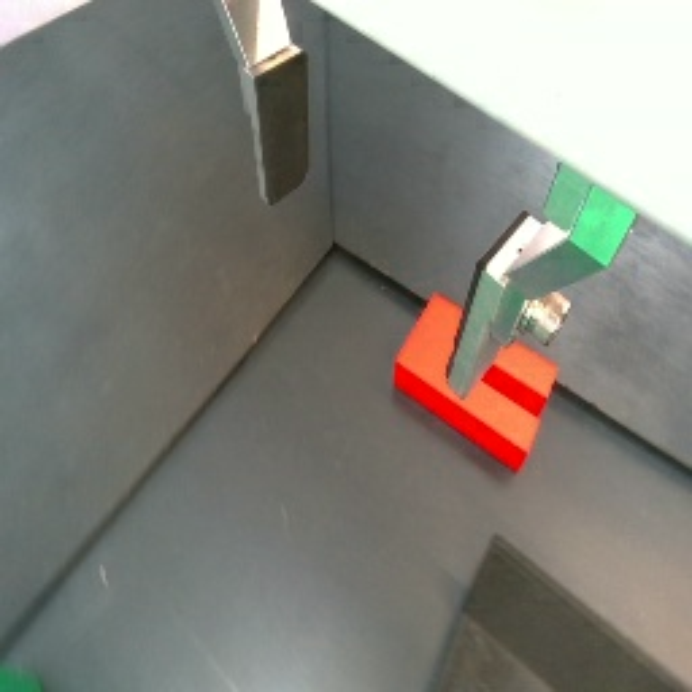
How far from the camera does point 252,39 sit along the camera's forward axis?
14.4 centimetres

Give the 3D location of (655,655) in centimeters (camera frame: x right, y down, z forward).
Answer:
(18.0, 13.0, 23.8)

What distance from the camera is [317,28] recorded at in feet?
1.257

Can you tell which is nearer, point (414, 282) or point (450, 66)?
point (450, 66)

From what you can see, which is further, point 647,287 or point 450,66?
point 647,287

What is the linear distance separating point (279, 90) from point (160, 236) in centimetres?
18.2

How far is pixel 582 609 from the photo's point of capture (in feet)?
0.712

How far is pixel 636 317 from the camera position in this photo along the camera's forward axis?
0.952 ft

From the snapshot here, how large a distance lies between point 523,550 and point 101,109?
0.351 metres

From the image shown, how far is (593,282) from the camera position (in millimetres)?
301

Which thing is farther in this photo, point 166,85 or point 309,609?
point 166,85

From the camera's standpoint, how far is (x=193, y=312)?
312 millimetres

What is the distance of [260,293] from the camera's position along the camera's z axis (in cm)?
34.5

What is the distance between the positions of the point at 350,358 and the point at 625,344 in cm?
19.7

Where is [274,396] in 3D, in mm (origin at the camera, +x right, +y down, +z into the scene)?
(-49, 27, 326)

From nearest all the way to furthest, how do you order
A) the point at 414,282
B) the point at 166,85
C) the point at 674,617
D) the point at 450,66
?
the point at 450,66
the point at 674,617
the point at 166,85
the point at 414,282

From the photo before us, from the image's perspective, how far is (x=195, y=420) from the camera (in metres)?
0.317

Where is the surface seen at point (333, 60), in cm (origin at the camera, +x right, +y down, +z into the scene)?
(-0.4, -19.8, 38.6)

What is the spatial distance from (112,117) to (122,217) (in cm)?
5.1

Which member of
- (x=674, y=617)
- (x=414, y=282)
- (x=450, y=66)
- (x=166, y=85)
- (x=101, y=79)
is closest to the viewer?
(x=450, y=66)

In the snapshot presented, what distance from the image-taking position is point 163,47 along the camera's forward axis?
1.000 feet

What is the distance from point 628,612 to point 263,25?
0.301m

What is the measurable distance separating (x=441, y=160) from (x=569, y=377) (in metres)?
0.160
